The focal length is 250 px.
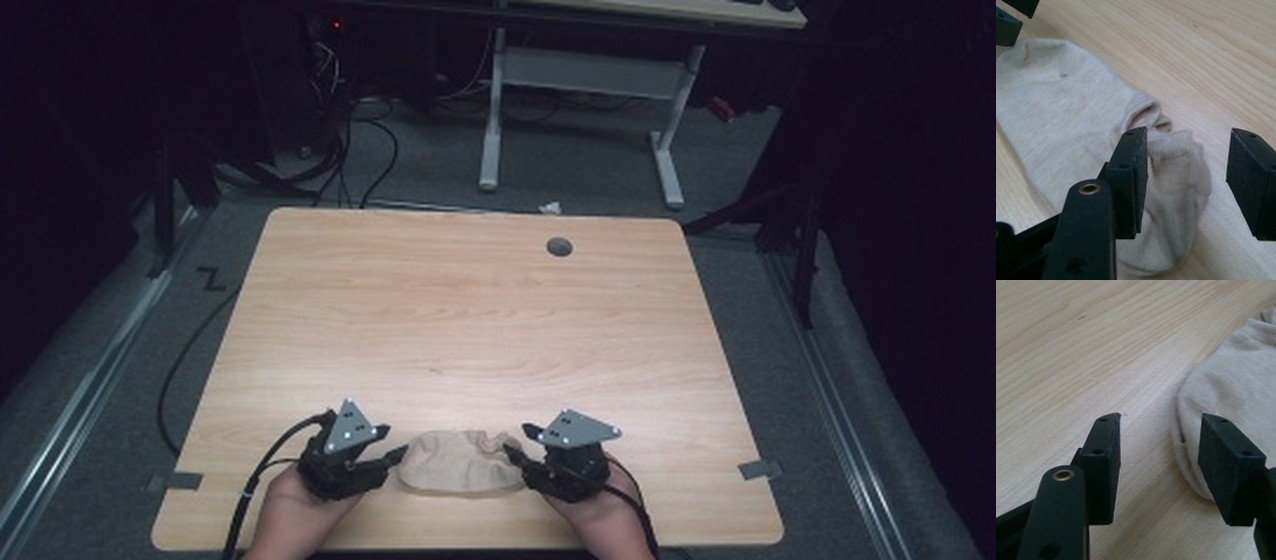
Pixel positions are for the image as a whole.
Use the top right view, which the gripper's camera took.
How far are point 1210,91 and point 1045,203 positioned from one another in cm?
13.0

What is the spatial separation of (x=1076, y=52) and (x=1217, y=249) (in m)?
0.158

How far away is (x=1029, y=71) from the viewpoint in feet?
0.635

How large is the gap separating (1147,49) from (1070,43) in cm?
6.3

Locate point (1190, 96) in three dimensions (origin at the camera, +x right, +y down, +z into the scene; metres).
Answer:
(0.039, -0.032, 0.180)

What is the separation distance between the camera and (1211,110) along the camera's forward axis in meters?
0.171

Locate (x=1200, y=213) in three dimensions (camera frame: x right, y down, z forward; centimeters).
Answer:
(3.4, 3.9, 13.1)

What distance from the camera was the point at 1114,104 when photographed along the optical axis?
163 millimetres

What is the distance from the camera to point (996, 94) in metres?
0.189

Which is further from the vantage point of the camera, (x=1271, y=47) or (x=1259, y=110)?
(x=1271, y=47)

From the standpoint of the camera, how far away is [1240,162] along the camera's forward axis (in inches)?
3.45

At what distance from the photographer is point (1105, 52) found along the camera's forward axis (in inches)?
8.59

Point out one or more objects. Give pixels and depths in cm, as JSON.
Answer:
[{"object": "bunched cuff", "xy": [1177, 169], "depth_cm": 11.1}]

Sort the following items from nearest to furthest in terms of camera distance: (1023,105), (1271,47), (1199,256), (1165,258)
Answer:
(1165,258) < (1199,256) < (1023,105) < (1271,47)

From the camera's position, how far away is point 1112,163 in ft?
0.247

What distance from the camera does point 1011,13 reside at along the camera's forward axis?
0.883ft

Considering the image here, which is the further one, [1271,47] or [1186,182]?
[1271,47]

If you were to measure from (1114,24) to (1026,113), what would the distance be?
125 millimetres
